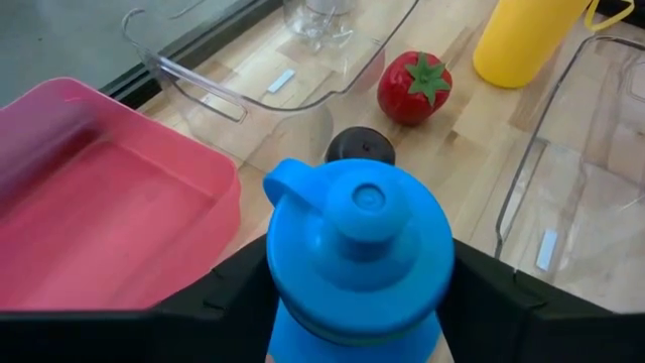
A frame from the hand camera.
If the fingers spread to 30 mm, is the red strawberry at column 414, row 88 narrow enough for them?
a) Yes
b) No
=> b
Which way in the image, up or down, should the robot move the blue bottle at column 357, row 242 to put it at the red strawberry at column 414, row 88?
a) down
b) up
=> b
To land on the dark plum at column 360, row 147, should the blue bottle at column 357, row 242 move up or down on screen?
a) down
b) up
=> b
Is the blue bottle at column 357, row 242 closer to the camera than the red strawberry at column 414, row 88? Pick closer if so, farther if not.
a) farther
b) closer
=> b
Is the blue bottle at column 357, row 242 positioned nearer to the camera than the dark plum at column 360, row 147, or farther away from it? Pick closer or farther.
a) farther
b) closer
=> b
